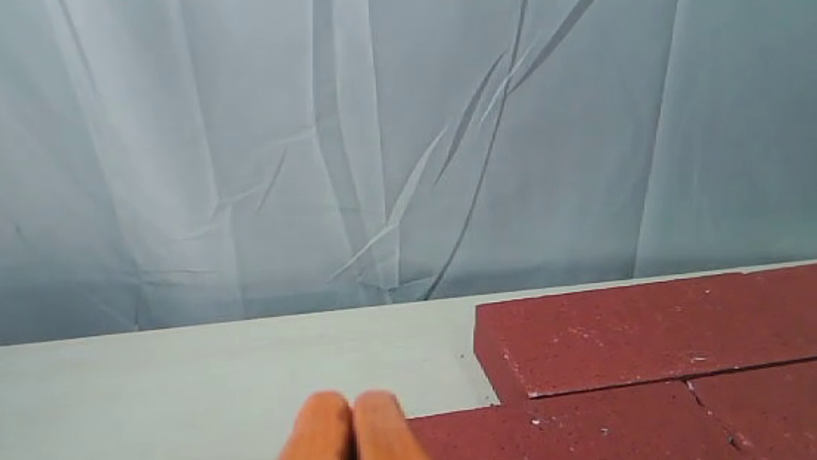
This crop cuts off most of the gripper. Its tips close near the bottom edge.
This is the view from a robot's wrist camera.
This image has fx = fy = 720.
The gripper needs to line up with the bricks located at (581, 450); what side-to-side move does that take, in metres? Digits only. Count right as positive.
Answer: 0.15
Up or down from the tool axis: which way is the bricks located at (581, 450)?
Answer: down
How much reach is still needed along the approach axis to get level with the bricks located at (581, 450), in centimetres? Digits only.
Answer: 29
